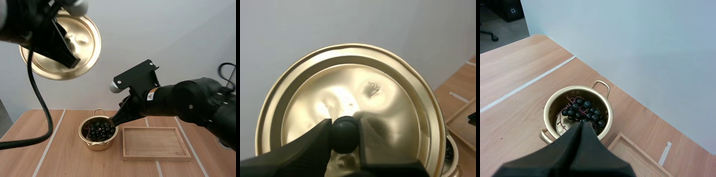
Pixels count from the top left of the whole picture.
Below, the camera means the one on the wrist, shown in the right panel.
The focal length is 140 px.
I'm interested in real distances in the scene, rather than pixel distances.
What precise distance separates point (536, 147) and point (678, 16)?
1.393ft

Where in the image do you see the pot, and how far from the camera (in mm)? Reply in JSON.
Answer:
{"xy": [552, 104], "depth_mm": 353}

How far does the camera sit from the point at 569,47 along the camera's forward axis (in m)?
0.574

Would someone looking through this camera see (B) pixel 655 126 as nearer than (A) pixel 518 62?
Yes

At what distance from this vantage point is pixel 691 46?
0.970 ft

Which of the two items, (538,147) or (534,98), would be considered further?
(534,98)

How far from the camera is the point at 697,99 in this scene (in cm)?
35.0

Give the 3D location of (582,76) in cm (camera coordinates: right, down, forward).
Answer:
(-6.0, -4.7, 51.5)

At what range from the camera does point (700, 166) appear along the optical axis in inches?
15.12

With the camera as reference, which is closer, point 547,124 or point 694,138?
point 547,124

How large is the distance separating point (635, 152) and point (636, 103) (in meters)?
0.165

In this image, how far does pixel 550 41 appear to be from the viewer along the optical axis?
609mm

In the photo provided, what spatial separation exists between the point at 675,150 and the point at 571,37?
0.501m

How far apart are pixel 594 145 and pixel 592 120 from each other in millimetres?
283

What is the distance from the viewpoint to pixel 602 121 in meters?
0.354

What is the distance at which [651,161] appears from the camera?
0.347 metres

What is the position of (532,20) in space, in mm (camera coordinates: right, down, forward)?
(-297, -312, 638)

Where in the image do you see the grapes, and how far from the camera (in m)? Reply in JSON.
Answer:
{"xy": [585, 109], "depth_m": 0.391}

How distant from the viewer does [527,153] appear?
1.088ft
